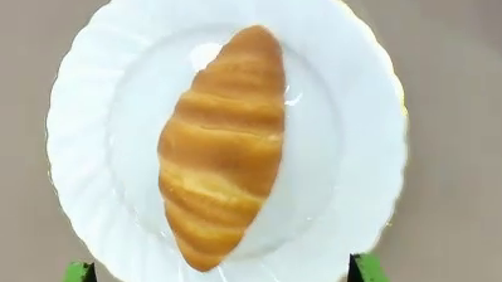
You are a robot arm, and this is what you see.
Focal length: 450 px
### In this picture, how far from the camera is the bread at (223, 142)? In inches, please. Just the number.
9.3

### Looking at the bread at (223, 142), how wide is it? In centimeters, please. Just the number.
6.7

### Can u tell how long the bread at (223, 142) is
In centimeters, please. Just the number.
12.4

